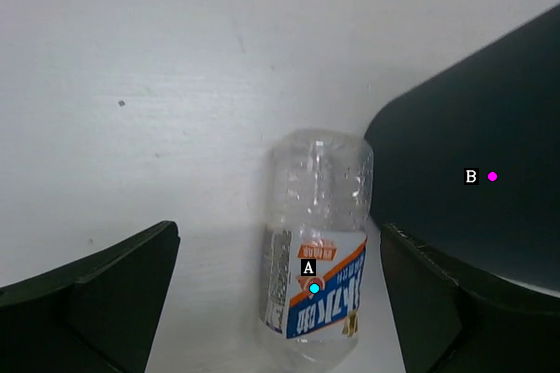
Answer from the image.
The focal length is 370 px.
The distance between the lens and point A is 24 centimeters.
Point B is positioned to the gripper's right.
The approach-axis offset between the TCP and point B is 4 centimeters.
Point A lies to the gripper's right.
